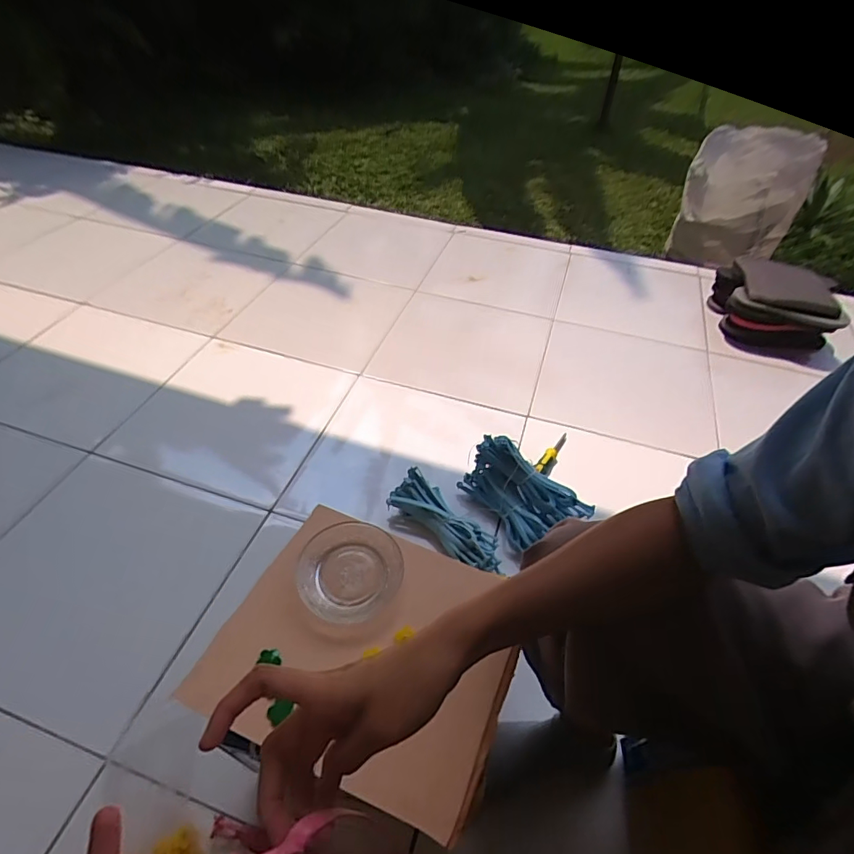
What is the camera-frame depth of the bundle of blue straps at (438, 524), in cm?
82.1
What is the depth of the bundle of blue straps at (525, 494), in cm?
84.5
